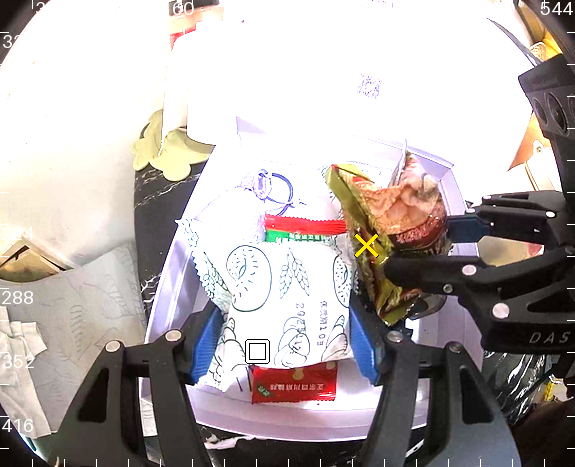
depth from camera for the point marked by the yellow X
12.5 cm
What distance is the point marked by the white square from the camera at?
9.8 cm
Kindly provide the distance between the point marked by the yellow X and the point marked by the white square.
8.5 cm
